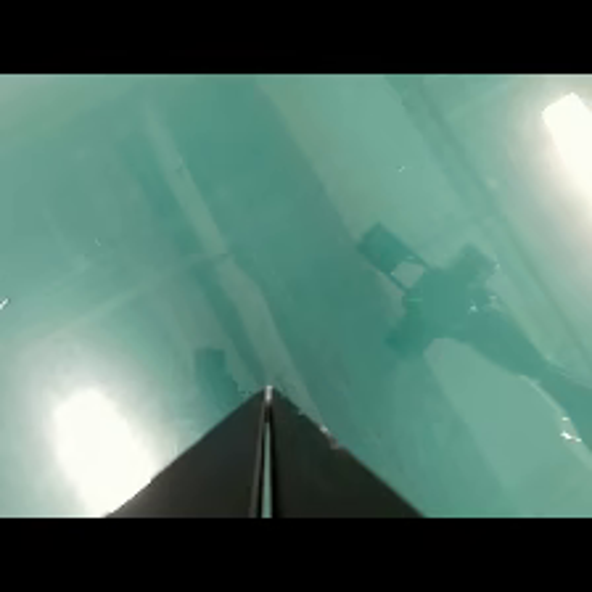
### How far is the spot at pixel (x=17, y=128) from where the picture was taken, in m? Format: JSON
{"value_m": 0.434}

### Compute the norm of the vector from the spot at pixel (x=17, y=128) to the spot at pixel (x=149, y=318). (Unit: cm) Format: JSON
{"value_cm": 16.0}

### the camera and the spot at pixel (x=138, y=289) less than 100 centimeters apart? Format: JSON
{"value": true}

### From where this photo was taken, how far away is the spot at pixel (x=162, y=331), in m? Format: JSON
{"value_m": 0.423}

